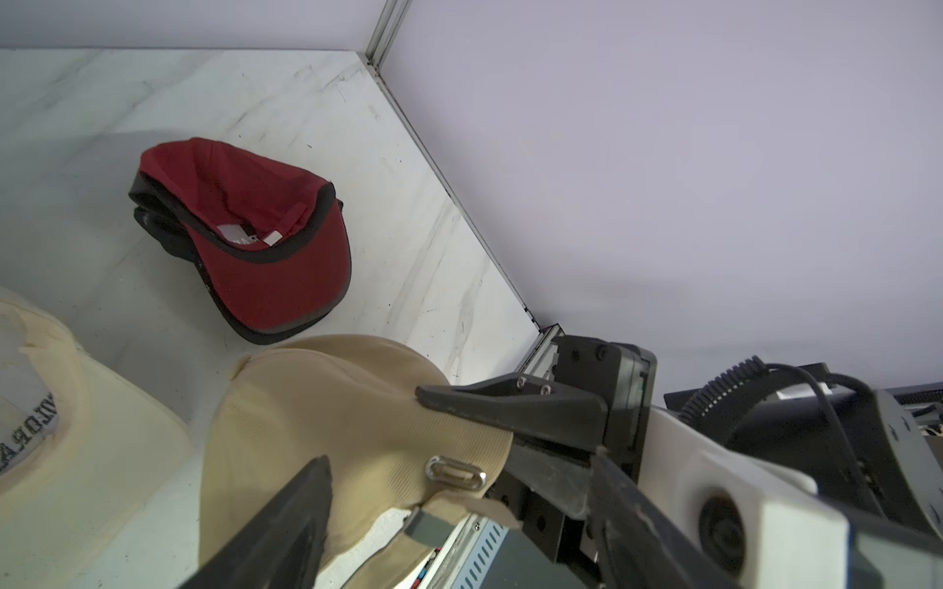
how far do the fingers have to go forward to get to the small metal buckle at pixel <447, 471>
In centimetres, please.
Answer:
About 2.7 centimetres
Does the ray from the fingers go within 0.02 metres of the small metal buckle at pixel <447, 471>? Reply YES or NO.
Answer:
NO
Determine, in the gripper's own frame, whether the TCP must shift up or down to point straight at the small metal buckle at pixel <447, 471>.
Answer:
Down
